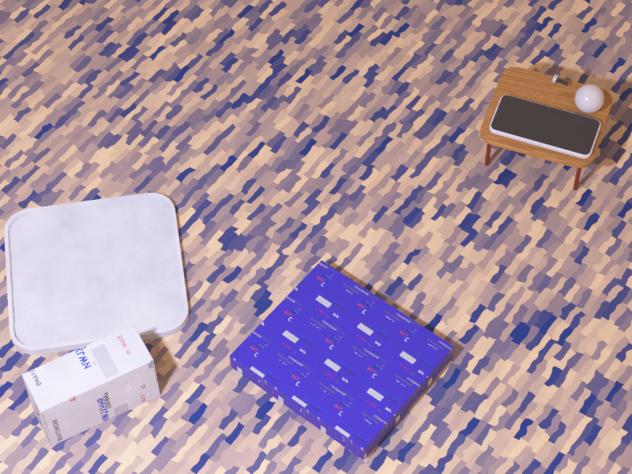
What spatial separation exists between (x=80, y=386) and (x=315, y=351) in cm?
32.6

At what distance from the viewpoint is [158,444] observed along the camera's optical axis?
2103 millimetres

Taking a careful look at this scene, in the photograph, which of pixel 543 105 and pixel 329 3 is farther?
pixel 329 3

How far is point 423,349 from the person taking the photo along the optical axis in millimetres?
2148

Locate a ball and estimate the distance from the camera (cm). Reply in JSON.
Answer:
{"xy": [589, 99], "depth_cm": 229.9}

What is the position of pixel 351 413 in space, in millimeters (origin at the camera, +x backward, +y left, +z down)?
(-2092, -47, 236)

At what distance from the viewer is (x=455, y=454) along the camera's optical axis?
2.091 m

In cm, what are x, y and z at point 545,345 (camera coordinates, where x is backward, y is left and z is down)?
(-218.7, -32.1, 15.2)

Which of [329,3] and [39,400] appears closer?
[39,400]

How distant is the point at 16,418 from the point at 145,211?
0.378 m

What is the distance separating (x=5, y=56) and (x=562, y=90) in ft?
2.896

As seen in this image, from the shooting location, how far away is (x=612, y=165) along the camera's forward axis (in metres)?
2.369

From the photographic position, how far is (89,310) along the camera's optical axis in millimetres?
2224

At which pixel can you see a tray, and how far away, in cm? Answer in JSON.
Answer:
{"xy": [94, 272], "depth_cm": 226.2}

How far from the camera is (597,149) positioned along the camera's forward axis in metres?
2.387

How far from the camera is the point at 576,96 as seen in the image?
2.315 meters

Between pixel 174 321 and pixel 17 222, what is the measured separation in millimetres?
297

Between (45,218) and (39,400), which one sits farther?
(45,218)

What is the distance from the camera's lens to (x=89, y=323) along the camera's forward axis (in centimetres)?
221.1
